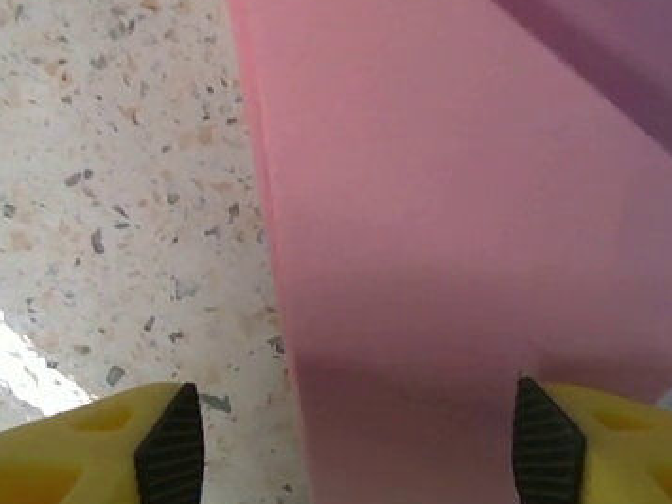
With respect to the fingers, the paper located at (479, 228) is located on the right.
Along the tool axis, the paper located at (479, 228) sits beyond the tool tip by 3 cm.
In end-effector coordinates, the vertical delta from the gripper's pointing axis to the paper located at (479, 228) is 1 cm up.
